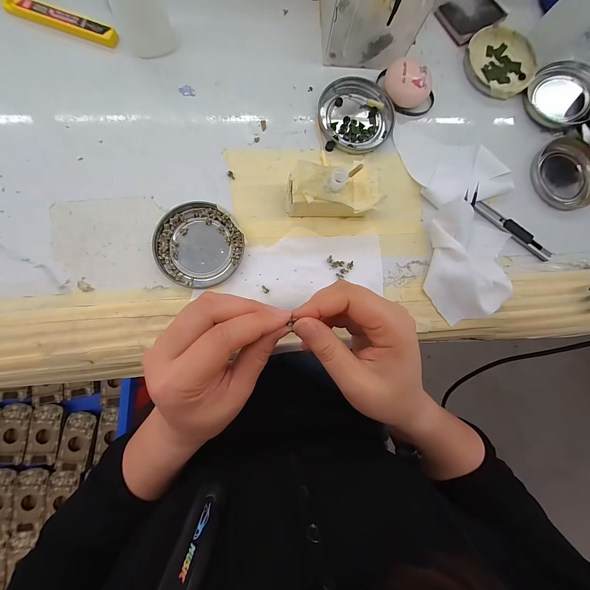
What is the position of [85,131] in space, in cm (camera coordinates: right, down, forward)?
(-19.9, -15.6, 24.5)

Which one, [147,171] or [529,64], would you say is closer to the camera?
[147,171]

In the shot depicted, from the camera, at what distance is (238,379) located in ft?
0.55

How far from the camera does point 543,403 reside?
1.22 meters

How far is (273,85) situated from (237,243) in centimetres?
17.6

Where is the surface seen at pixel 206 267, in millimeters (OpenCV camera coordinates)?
(-84, -26, 244)

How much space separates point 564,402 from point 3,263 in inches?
71.07

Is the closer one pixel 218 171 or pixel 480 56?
pixel 218 171

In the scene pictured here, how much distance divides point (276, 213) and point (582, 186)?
1.147ft

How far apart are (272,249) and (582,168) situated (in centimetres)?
36.3

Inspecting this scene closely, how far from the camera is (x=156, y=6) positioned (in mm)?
231

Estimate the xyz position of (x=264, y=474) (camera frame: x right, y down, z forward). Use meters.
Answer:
(-0.024, 0.141, 0.203)

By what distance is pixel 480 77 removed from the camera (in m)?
0.29

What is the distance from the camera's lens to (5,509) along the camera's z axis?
44.3cm

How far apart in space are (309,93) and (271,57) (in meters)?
0.06

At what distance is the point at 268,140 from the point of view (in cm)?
26.2

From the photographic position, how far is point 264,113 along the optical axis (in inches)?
10.43

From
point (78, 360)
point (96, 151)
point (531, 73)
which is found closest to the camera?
point (78, 360)

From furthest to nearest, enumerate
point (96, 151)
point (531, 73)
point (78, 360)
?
point (531, 73), point (96, 151), point (78, 360)

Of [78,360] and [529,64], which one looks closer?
[78,360]

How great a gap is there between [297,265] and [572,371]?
1.48 meters

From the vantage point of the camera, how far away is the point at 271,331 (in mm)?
155

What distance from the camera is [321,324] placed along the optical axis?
16.3cm
